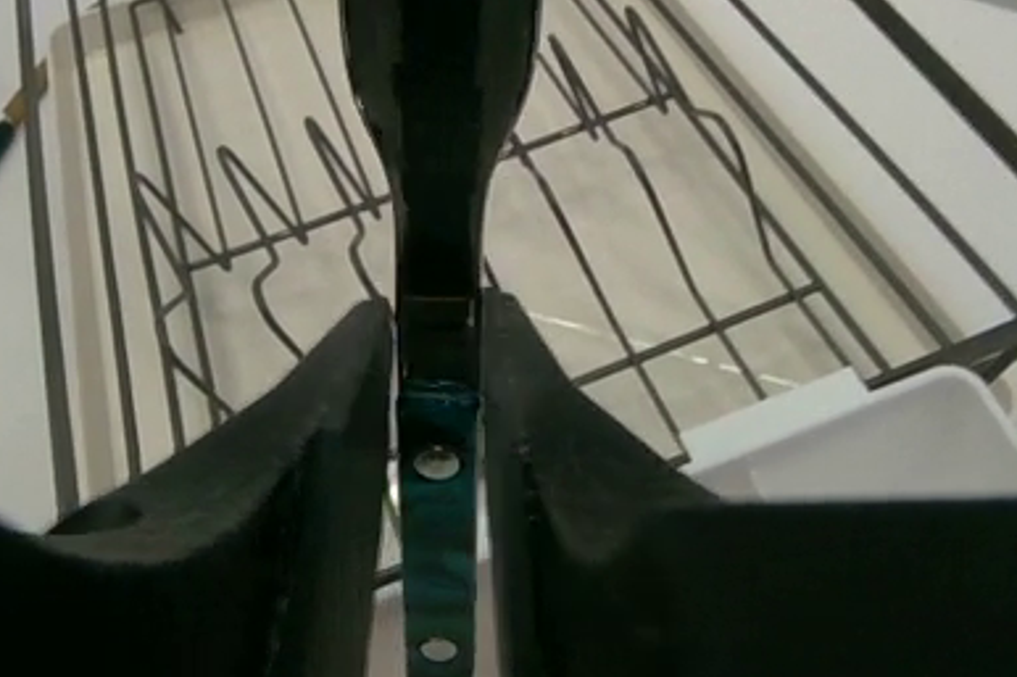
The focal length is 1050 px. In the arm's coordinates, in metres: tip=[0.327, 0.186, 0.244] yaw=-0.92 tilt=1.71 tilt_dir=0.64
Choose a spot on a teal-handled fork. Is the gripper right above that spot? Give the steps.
Teal-handled fork: pixel (441, 75)
Where the gripper would land: (435, 321)
Offset right in the image ≈ 0.008 m
Offset up in the image ≈ 0.004 m
Image right, in the arm's axes = (cos(yaw), sin(yaw)) = (cos(-0.92), sin(-0.92)) = (0.606, -0.796)
Image up, in the arm's axes = (-sin(yaw), cos(yaw)) = (0.796, 0.606)
Move = offset right × image right + offset up × image up = 0.008 × (0.606, -0.796) + 0.004 × (0.796, 0.606) = (0.008, -0.004) m
Goal = tip + move = (0.327, 0.186) + (0.008, -0.004) = (0.335, 0.182) m
Length of the move = √(0.008² + (-0.004)²) = 0.009 m
Lined up (within 0.02 m)? 0.009 < 0.02, so yes
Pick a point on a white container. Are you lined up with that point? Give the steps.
White container: pixel (886, 433)
Where the gripper would land: (435, 321)
Offset right in the image ≈ 0.083 m
Offset up in the image ≈ 0.031 m (measured in the arm's xy plane; from this camera angle, the point appears below the landing spot)
Image right, in the arm's axes = (cos(yaw), sin(yaw)) = (cos(-0.92), sin(-0.92)) = (0.606, -0.796)
Image up, in the arm's axes = (-sin(yaw), cos(yaw)) = (0.796, 0.606)
Move = offset right × image right + offset up × image up = 0.083 × (0.606, -0.796) + 0.031 × (0.796, 0.606) = (0.075, -0.047) m
Goal = tip + move = (0.327, 0.186) + (0.075, -0.047) = (0.402, 0.139) m
Length of the move = √(0.075² + (-0.047)²) = 0.089 m
Lined up (within 0.02 m)? 0.089 ≥ 0.02, so no
